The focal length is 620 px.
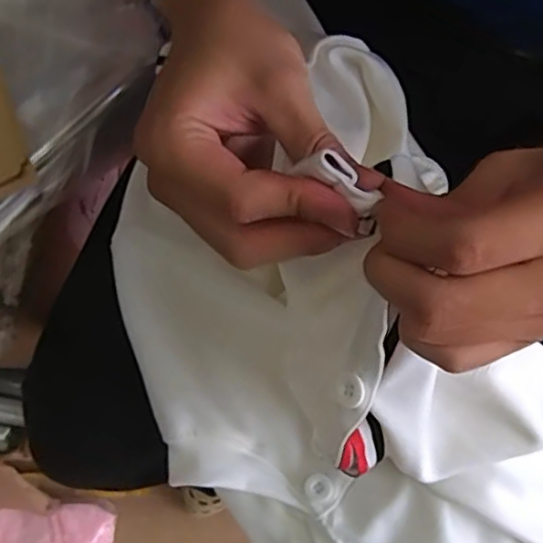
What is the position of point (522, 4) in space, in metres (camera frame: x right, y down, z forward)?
(0.147, -0.156, 0.364)

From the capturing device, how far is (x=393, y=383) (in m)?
0.29

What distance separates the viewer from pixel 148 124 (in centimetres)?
24.9

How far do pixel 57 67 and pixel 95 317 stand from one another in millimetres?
187

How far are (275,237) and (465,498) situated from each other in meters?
0.20

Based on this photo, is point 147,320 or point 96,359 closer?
point 147,320

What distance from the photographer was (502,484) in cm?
33.7

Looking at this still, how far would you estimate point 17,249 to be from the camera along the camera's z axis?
1.422 ft

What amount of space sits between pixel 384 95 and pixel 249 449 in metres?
0.23

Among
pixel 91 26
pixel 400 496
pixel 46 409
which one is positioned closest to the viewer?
pixel 400 496

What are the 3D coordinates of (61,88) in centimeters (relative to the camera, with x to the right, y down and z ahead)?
(-15.5, -13.5, 47.6)

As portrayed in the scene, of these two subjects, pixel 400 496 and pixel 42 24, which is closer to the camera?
pixel 400 496

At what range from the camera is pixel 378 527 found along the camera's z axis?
360mm

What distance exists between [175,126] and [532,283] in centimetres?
14.3

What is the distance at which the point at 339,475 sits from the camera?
375 mm

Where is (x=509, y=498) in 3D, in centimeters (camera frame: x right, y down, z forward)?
(13.6, 13.0, 34.0)

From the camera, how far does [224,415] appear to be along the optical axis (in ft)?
1.26

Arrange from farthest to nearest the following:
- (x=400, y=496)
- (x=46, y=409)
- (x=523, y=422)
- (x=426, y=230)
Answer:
(x=46, y=409), (x=400, y=496), (x=523, y=422), (x=426, y=230)

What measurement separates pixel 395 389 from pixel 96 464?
24.2 cm

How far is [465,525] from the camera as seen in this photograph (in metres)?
0.36

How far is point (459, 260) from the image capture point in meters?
0.20

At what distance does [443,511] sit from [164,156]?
10.05 inches

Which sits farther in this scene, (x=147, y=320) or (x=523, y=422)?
(x=147, y=320)
